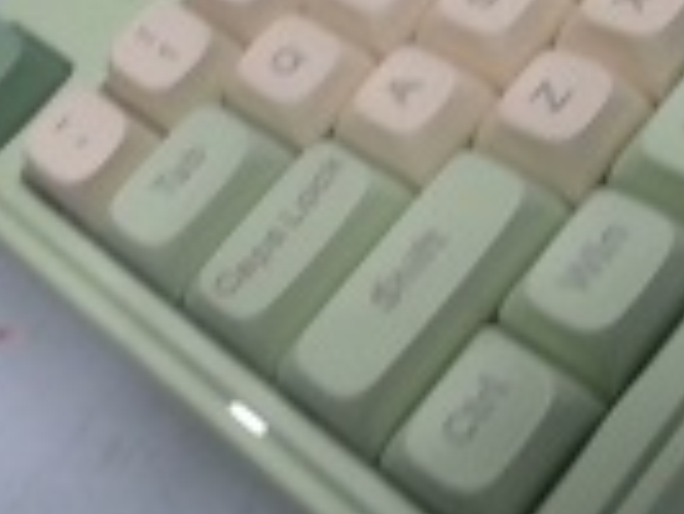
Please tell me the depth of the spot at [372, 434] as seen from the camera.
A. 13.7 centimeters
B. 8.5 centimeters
A
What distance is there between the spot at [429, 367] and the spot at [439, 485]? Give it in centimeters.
1.5 centimeters
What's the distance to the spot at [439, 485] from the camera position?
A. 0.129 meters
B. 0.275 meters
A
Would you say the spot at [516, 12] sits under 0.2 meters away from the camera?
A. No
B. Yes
B
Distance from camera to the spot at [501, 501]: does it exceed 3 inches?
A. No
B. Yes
B
